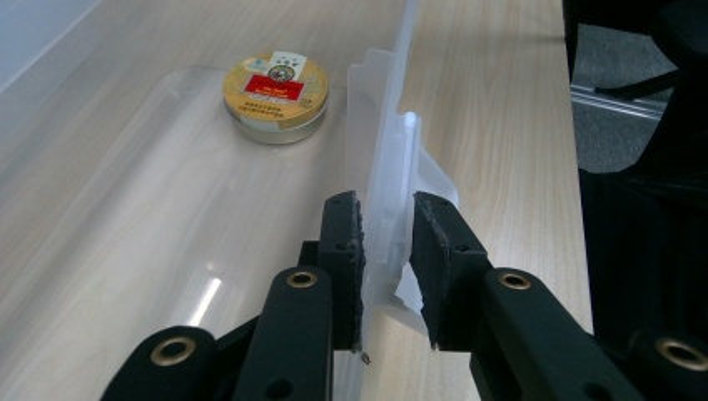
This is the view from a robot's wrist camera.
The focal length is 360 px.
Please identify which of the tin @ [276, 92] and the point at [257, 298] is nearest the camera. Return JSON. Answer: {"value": "point at [257, 298]"}
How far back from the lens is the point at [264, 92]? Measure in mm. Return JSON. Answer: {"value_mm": 238}
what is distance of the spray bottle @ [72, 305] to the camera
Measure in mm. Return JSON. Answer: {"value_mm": null}
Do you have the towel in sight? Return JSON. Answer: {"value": false}
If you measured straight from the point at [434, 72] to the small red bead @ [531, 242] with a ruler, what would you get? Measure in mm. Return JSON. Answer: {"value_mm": null}
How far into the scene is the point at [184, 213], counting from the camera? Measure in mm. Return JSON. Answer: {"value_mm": 216}
